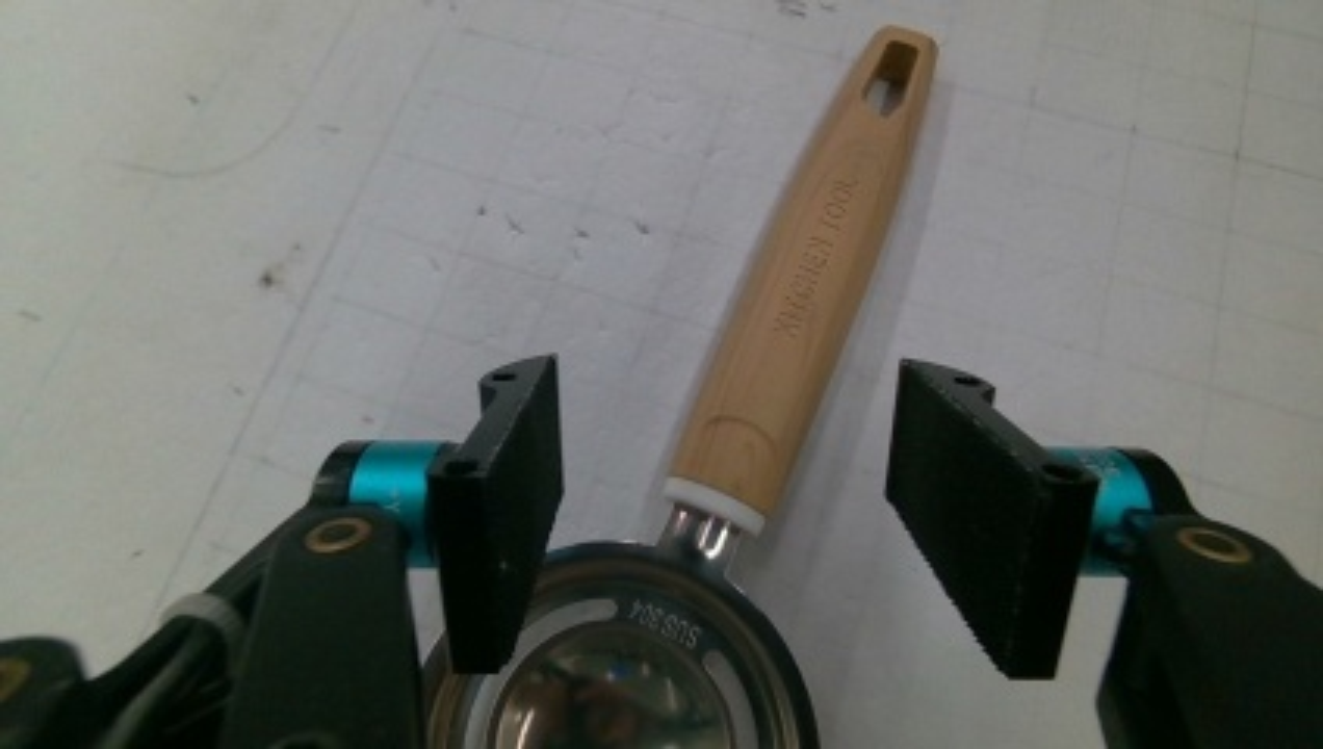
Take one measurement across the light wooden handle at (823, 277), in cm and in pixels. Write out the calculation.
Physical size ≈ 2.3 cm
Endpoints: (759, 251), (863, 294)
Size in pixels = √((863 − 759)² + (294 − 251)²) = 113 px
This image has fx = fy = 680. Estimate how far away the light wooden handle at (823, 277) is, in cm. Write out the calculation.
Depth = focal length × physical size ÷ size in pixels = 680 × 2.3 ÷ 113 = 13.8 cm
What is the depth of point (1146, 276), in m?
0.152
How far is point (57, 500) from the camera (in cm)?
14.5
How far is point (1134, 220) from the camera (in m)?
0.156
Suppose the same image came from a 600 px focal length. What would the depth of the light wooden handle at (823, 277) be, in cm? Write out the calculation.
Depth = focal length × physical size ÷ size in pixels = 600 × 2.3 ÷ 113 = 12.2 cm
